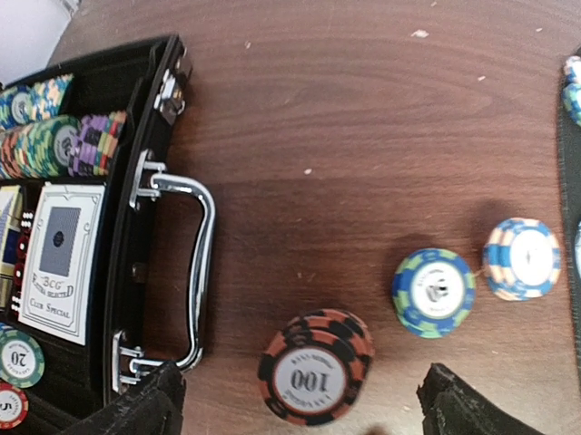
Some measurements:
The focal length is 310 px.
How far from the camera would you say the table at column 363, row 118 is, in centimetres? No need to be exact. 17 centimetres
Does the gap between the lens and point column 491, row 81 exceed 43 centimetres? no
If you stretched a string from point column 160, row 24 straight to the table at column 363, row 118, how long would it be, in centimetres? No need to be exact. 20 centimetres
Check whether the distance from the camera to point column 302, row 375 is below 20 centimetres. yes
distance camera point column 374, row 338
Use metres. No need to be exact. 0.14 metres
